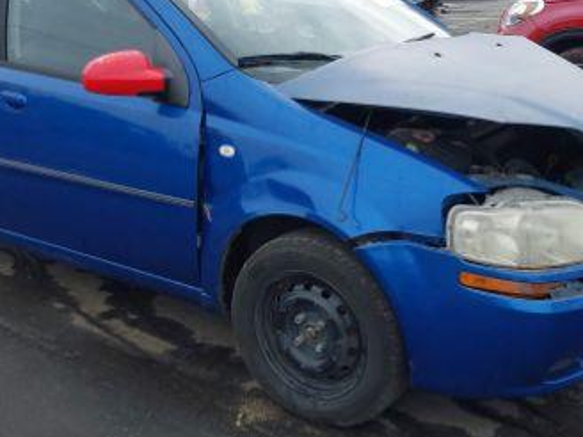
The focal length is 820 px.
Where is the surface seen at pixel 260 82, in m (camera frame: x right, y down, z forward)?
(-0.11, -0.49, 2.93)

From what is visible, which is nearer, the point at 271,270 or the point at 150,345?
the point at 271,270

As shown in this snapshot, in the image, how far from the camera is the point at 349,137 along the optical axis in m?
2.73

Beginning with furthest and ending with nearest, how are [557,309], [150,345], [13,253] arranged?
1. [13,253]
2. [150,345]
3. [557,309]

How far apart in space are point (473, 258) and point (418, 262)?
164 mm

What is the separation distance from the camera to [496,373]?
266 cm

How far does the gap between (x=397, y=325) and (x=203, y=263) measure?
0.81 metres

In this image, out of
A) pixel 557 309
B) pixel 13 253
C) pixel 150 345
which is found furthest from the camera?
pixel 13 253

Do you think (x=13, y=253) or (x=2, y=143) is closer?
(x=2, y=143)

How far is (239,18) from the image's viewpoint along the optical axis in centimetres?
325

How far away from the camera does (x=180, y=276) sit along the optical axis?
3.24 m

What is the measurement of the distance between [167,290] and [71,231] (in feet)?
1.78

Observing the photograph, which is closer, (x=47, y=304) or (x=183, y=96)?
(x=183, y=96)

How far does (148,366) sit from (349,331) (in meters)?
0.99

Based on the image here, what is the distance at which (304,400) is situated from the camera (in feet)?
9.81

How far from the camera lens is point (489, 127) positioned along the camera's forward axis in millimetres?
3054

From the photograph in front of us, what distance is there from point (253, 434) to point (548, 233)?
1228 millimetres

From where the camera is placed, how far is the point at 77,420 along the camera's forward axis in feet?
10.1

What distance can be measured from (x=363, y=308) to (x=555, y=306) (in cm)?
58

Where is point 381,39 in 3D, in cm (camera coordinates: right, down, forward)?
(39, -77, 353)

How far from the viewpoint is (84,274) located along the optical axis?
4313 mm

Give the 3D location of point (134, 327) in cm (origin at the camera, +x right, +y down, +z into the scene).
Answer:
(-71, 49, 373)

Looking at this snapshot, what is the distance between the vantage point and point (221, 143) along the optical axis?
2.94 meters
